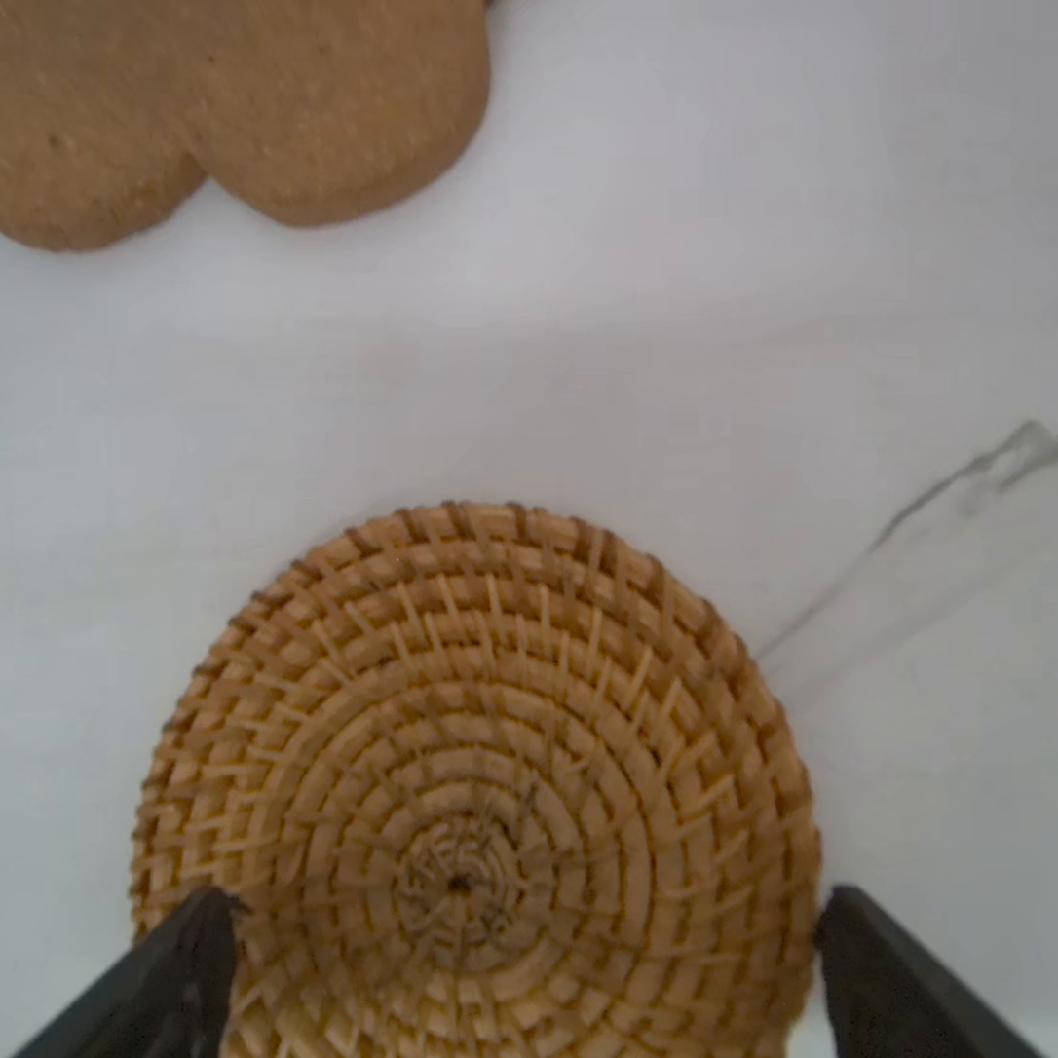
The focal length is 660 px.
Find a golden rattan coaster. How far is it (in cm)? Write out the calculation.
Position in the image: (479, 809)
Edge pixels: (133, 836), (820, 836)
Size in pixels = 820 − 133 = 687 px
Real size ≈ 10.2 cm
Depth = focal length × real size ÷ size in pixels = 660 × 10.2 ÷ 687 = 9.8 cm
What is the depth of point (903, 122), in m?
0.10
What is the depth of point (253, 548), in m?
0.11
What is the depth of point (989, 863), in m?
0.10
